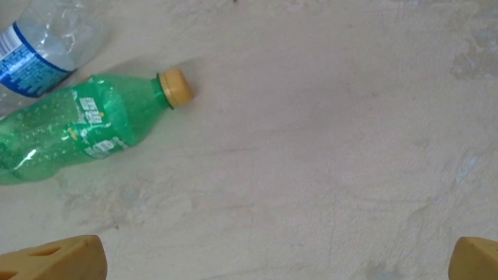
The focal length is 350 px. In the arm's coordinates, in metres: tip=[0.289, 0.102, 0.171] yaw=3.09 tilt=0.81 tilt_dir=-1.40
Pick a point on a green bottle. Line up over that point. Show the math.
Green bottle: pixel (69, 130)
Spot straight below the gripper: (330, 245)
Offset right in the image ≈ -0.178 m
Offset up in the image ≈ 0.078 m
Image right, in the arm's axes = (cos(yaw), sin(yaw)) = (cos(3.09), sin(3.09)) = (-0.999, 0.052)
Image up, in the arm's axes = (-sin(yaw), cos(yaw)) = (-0.052, -0.999)
Move = offset right * image right + offset up * image up = -0.178 * (-0.999, 0.052) + 0.078 * (-0.052, -0.999) = (0.174, -0.087) m
Target = tip + move = (0.289, 0.102) + (0.174, -0.087) = (0.463, 0.015) m
Length of the move = sqrt(0.174^2 + (-0.087)^2) = 0.195 m
Lined up to begin with (within 0.02 m)? 0.195 >= 0.02, so no
